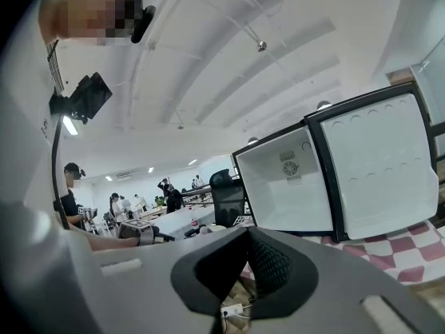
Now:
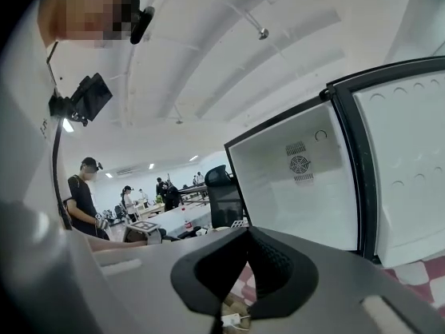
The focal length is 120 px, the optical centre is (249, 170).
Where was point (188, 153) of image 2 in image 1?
[187, 157]
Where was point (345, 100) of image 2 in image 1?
[314, 127]
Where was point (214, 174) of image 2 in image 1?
[218, 177]
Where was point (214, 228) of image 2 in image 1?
[216, 226]
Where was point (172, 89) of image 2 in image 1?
[174, 96]
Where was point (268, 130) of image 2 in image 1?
[266, 144]
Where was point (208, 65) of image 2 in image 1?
[209, 73]
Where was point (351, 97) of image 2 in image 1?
[318, 125]
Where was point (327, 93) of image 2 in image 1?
[305, 121]
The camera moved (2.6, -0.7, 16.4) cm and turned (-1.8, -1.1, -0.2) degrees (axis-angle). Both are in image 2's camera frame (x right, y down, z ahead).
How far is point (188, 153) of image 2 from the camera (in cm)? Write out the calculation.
In image 1: (187, 157)
Lens distortion: too large to triangulate
Estimated depth ≈ 432.4 cm
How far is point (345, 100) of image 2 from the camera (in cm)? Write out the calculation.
In image 1: (314, 127)
Lens distortion: too large to triangulate
Estimated depth ≈ 19.1 cm
